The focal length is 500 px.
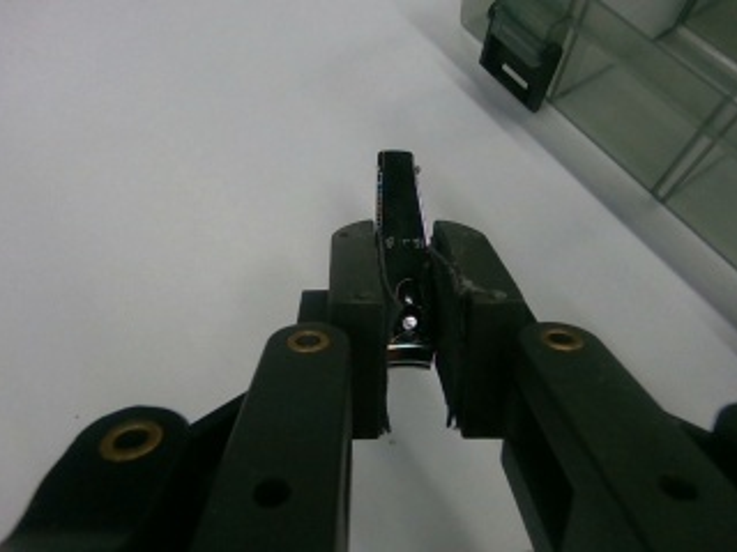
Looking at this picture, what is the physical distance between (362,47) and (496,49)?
0.163 feet

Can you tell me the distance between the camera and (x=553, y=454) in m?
0.066

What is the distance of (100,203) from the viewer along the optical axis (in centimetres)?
16.0

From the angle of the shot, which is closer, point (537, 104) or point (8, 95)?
point (537, 104)

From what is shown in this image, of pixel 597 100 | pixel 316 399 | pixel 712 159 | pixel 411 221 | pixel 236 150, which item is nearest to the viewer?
pixel 316 399

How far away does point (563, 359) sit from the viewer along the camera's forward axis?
2.68 inches

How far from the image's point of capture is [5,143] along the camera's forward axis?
0.564 ft

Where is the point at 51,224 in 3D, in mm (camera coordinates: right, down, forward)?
(-100, -16, 157)

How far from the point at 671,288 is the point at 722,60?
0.308 feet

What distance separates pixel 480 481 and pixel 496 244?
65 millimetres

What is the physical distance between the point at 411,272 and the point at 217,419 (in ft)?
0.150

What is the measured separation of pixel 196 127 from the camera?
0.171 m

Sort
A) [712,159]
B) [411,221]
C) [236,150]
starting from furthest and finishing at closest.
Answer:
[236,150], [712,159], [411,221]

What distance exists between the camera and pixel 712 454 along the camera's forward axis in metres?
0.061

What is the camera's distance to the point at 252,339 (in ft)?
0.454

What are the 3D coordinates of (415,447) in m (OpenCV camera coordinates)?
(0.012, 0.043, 0.124)

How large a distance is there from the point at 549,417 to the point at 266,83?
0.511 ft

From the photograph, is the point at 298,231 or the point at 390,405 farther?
the point at 298,231

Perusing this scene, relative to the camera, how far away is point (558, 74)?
15.1 cm

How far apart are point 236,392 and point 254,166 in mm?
73

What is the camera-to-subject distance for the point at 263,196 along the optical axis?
6.23 inches

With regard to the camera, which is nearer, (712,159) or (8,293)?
(712,159)

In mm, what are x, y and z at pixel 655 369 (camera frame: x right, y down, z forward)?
(74, 24, 129)
